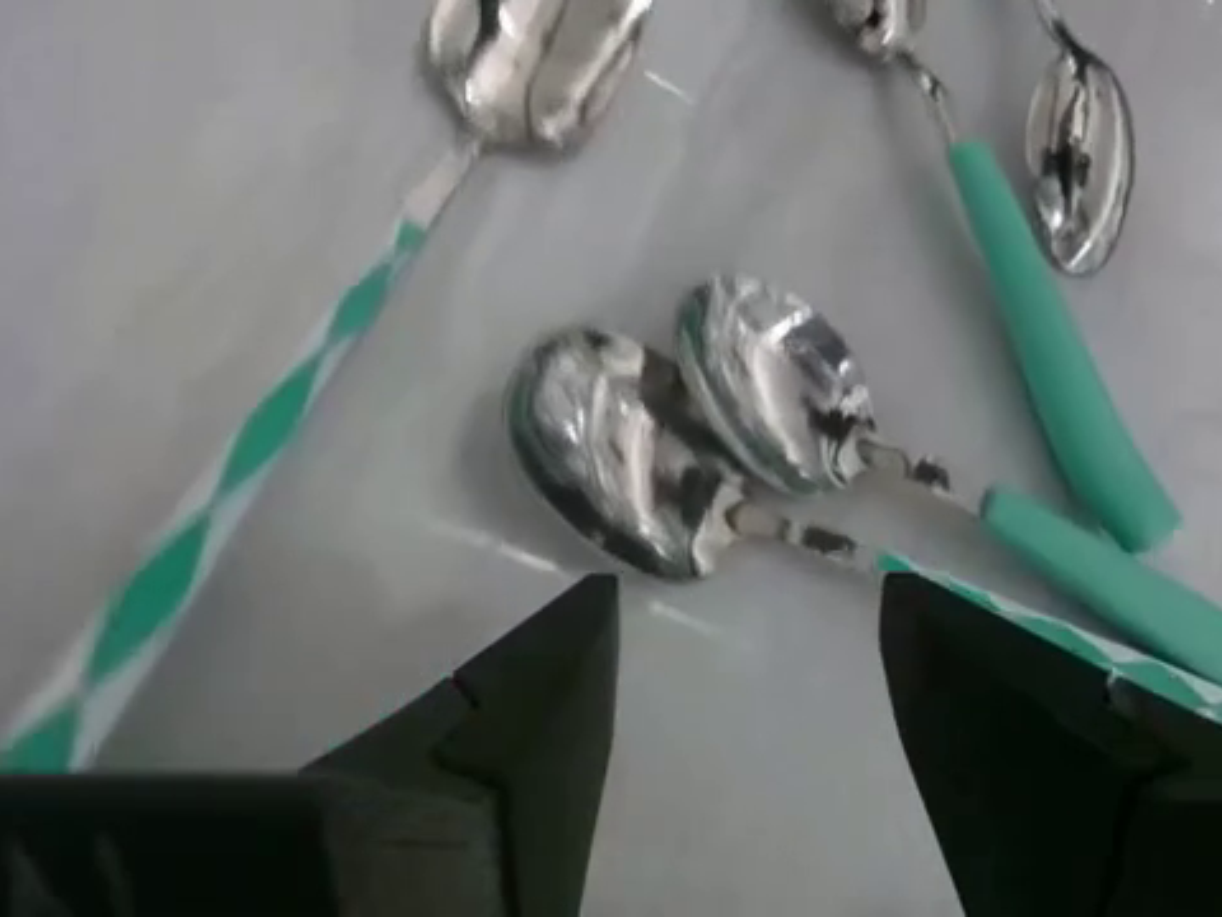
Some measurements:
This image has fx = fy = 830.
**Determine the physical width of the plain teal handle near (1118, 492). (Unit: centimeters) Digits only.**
1.7

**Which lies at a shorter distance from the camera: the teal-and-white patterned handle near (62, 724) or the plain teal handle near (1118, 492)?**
teal-and-white patterned handle

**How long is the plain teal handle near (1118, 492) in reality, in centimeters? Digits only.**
10.5

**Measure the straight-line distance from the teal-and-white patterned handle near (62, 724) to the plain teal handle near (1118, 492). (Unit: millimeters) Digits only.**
212

